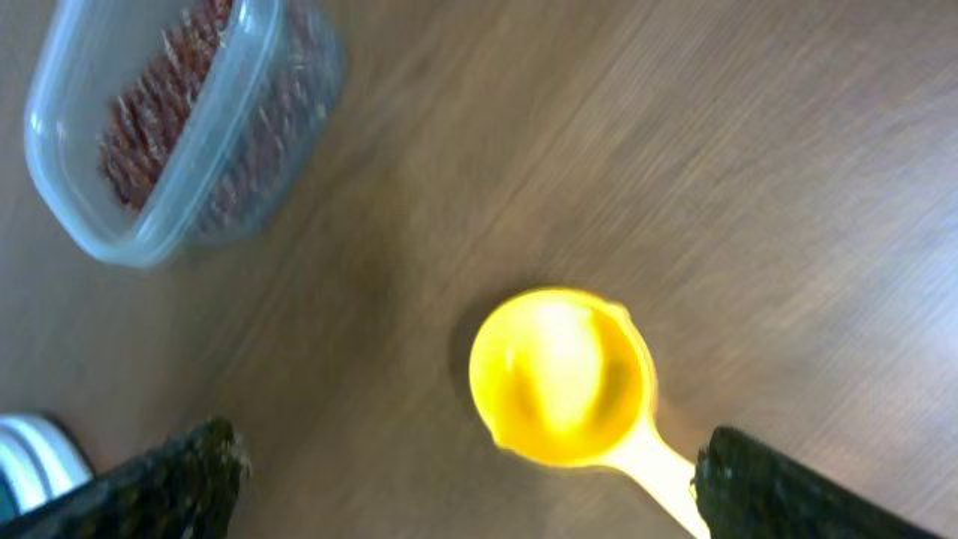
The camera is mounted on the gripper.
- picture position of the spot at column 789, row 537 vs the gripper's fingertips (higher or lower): lower
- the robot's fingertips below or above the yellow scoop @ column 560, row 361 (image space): below
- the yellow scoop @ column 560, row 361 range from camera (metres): 0.20
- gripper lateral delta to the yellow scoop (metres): 0.04 to the right
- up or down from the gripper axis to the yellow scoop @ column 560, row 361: down
